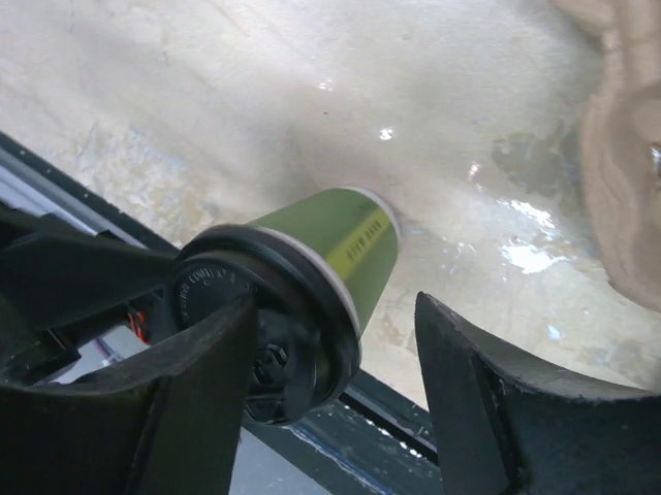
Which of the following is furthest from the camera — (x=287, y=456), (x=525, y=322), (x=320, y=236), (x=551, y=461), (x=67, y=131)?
(x=287, y=456)

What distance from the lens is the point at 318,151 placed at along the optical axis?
0.804ft

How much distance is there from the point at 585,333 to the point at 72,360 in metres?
0.359

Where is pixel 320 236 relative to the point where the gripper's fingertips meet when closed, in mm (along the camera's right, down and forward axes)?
(-6, -25, 14)

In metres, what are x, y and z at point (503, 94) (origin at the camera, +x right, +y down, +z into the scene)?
(0.078, -0.075, 0.190)

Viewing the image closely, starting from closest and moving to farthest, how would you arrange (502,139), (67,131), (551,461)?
(551,461) → (502,139) → (67,131)

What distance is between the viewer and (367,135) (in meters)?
0.228

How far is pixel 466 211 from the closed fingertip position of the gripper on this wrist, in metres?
0.108

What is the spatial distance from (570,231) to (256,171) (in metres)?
0.190

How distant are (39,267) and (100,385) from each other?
0.506ft

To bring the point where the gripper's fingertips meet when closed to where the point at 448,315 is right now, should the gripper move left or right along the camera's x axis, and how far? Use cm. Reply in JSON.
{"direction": "right", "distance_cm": 3.3}

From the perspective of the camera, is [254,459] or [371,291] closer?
[371,291]

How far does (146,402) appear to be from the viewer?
2.57 inches

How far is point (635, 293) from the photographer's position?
0.160m

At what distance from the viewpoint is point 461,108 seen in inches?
7.91

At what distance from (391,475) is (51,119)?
418mm

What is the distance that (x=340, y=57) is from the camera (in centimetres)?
21.7

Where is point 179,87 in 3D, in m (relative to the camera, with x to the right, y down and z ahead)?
(-0.107, -0.112, 0.271)

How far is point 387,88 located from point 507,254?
4.32 inches

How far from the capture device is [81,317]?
0.672 ft

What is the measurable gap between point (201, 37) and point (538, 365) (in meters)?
0.261

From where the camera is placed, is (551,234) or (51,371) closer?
(551,234)

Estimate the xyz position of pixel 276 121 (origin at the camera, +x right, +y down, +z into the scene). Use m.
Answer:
(-0.038, -0.082, 0.250)

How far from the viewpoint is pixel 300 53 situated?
0.225m

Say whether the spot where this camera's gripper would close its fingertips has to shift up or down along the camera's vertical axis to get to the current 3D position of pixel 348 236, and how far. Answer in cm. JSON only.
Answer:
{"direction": "up", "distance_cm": 2.5}

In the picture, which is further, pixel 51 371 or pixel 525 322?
pixel 51 371

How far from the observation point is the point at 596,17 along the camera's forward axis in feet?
0.471
